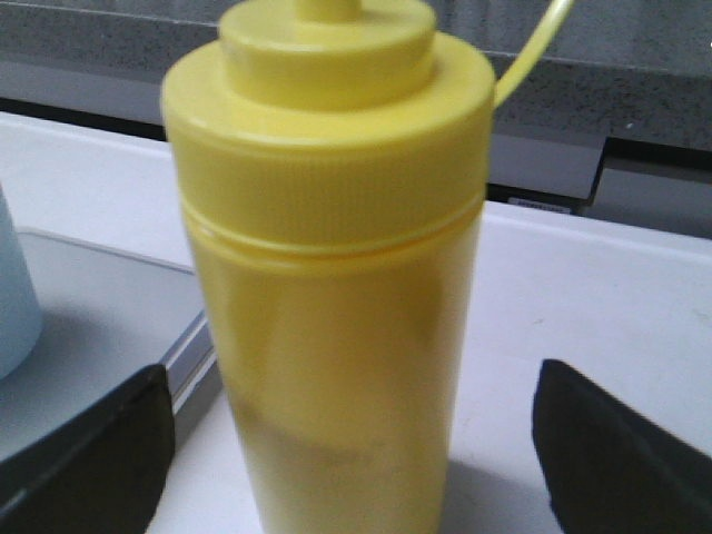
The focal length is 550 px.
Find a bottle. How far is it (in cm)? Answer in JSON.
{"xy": [329, 127], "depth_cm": 8.4}
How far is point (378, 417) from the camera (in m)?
0.12
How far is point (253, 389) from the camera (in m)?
0.12
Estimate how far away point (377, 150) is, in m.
0.08
